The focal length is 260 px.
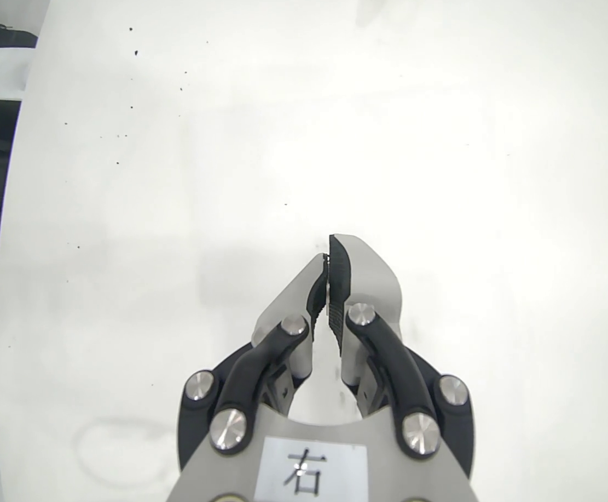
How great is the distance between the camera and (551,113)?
0.161m

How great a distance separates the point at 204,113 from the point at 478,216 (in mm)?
191

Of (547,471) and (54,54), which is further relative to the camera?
(54,54)

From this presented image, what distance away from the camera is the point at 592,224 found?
158mm

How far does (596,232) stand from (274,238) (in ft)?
0.716

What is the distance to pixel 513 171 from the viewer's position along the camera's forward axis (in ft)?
0.528

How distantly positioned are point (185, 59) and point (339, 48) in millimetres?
105

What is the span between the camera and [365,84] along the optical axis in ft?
0.548

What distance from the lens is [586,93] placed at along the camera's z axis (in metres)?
0.161

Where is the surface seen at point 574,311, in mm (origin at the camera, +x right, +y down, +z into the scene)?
(182, 41, 156)

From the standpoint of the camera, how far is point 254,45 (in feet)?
0.565

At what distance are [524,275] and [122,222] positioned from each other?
0.266 meters

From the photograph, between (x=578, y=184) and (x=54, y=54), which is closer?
(x=578, y=184)

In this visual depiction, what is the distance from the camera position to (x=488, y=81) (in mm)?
164

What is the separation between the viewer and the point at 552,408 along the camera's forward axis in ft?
0.504

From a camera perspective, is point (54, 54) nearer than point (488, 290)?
No

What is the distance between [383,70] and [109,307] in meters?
0.239

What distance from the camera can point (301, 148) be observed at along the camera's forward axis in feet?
0.545

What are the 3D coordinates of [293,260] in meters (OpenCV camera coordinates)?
(-0.005, 0.006, 0.163)

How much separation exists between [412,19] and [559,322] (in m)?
0.228

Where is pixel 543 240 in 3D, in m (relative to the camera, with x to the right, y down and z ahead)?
(0.159, -0.007, 0.159)
